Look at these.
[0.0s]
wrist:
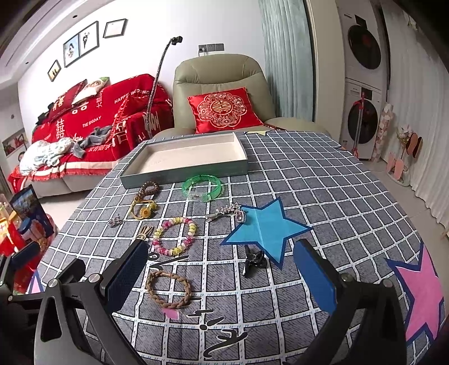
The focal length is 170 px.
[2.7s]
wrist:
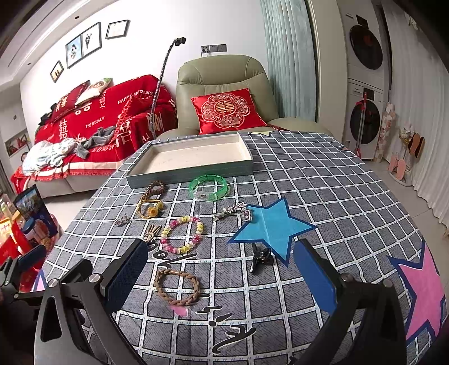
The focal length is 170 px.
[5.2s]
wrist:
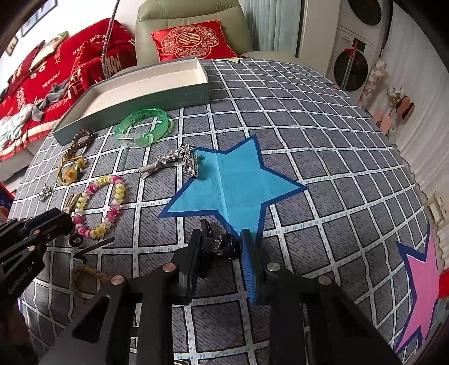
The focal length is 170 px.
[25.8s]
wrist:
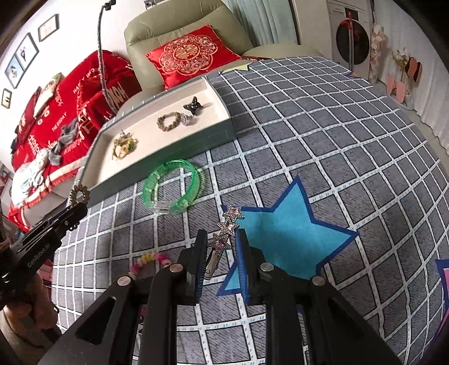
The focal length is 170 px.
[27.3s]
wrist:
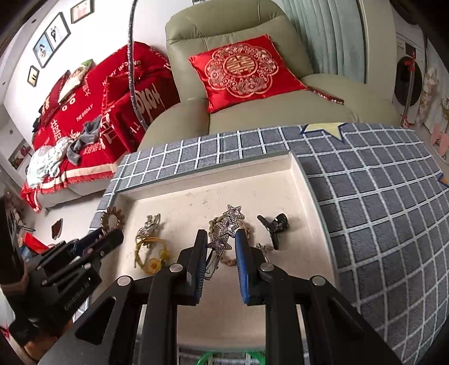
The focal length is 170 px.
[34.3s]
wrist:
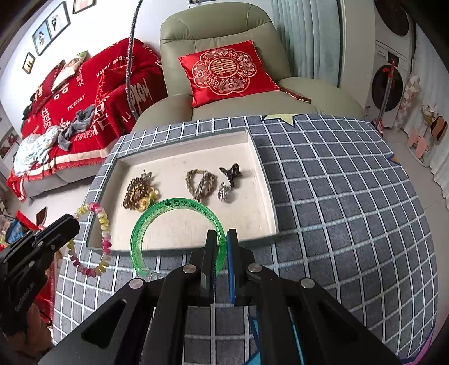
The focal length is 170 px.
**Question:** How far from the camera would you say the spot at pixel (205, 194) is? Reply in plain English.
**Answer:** Seen from the camera, the spot at pixel (205, 194) lies at a depth of 26.2 centimeters.

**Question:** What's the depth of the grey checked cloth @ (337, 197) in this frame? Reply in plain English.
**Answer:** The image puts the grey checked cloth @ (337, 197) at a depth of 22.6 centimeters.

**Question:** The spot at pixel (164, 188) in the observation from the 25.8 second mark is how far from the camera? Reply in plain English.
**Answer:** From where the picture was taken, the spot at pixel (164, 188) in the observation from the 25.8 second mark is about 21.2 centimeters away.

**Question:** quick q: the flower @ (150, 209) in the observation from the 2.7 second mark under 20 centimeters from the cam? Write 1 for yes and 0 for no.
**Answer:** 0

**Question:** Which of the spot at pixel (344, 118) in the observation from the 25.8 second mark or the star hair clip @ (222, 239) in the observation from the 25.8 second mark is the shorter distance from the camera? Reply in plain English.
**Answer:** From the camera's viewpoint, the closer of the spot at pixel (344, 118) in the observation from the 25.8 second mark and the star hair clip @ (222, 239) in the observation from the 25.8 second mark is the star hair clip @ (222, 239) in the observation from the 25.8 second mark.

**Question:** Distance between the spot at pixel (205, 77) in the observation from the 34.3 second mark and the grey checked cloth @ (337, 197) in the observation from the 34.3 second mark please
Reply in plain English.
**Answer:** The 3D distance between the spot at pixel (205, 77) in the observation from the 34.3 second mark and the grey checked cloth @ (337, 197) in the observation from the 34.3 second mark comes to 74.5 centimeters.

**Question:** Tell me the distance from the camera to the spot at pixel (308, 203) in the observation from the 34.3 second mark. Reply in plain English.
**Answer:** From where the picture was taken, the spot at pixel (308, 203) in the observation from the 34.3 second mark is about 23.1 centimeters away.

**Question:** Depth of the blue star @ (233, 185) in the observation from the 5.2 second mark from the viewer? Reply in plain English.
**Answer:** In camera coordinates, the blue star @ (233, 185) in the observation from the 5.2 second mark has a depth of 15.6 centimeters.

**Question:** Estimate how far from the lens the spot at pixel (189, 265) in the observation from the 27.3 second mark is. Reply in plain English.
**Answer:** Relative to the camera, the spot at pixel (189, 265) in the observation from the 27.3 second mark sits at a depth of 7.8 centimeters.

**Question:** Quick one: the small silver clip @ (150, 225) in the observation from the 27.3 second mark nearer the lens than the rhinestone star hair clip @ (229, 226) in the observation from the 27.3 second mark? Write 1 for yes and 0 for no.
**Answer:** 0

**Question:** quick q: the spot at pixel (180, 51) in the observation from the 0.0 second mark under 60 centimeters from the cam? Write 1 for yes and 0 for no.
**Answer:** 0

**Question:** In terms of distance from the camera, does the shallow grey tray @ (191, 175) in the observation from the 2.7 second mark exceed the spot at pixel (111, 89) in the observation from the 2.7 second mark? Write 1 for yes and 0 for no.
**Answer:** 0

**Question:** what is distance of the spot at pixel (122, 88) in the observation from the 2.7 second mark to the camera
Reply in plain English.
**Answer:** The spot at pixel (122, 88) in the observation from the 2.7 second mark has a depth from the camera of 131.2 centimeters.

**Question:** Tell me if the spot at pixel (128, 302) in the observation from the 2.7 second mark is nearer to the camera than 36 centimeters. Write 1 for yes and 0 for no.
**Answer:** 1

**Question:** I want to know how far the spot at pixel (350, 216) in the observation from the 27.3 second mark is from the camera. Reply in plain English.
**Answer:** The z-distance from the camera to the spot at pixel (350, 216) in the observation from the 27.3 second mark is 16.3 centimeters.

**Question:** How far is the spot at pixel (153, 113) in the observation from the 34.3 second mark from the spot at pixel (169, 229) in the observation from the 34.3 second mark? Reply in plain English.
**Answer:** The actual distance between the spot at pixel (153, 113) in the observation from the 34.3 second mark and the spot at pixel (169, 229) in the observation from the 34.3 second mark is close to 57.5 centimeters.

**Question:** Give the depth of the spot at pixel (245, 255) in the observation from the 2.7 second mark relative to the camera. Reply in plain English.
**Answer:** Relative to the camera, the spot at pixel (245, 255) in the observation from the 2.7 second mark sits at a depth of 21.2 centimeters.

